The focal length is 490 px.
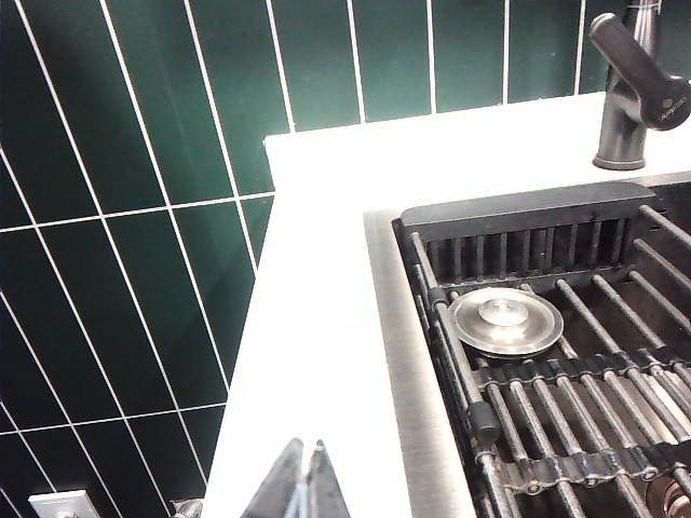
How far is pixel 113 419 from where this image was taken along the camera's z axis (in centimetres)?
69.8

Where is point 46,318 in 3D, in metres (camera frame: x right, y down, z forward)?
(-0.387, 0.074, 0.619)

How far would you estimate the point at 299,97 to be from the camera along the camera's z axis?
0.520 m

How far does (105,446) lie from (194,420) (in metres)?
0.142

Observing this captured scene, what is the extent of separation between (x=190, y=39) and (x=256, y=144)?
0.386ft

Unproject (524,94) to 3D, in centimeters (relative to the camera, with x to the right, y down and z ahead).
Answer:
(18.2, -17.9, 53.0)

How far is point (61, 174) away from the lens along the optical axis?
0.539m

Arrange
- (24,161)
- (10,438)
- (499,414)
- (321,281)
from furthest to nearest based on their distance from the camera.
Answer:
(10,438) → (24,161) → (321,281) → (499,414)

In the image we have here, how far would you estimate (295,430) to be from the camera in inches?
9.48

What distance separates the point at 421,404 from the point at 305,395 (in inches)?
2.47

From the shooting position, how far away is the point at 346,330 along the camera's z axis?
305 millimetres

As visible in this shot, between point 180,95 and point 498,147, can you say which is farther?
point 498,147

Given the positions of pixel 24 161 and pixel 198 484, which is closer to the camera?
pixel 24 161

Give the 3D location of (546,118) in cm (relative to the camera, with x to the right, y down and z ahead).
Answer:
(20.9, -15.5, 53.5)

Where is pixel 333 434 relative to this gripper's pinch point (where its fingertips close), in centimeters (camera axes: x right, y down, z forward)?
(-0.1, 4.5, 13.9)

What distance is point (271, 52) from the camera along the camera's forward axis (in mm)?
498

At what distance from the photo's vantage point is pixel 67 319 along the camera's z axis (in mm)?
622

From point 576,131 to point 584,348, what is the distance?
0.276 metres

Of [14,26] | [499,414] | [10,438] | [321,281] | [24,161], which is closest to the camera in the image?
[499,414]

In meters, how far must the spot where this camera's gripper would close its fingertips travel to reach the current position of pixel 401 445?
0.138

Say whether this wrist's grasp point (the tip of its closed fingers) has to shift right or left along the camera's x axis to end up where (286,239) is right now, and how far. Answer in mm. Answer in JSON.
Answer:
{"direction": "left", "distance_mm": 52}

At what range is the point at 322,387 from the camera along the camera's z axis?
0.863 ft

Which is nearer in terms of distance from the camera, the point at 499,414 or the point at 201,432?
the point at 499,414

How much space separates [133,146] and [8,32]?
0.151m

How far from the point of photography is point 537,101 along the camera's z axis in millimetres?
533

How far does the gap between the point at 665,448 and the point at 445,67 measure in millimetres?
396

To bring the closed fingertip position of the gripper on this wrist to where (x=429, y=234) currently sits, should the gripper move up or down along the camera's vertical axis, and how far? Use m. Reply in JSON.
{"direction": "up", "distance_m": 0.060}
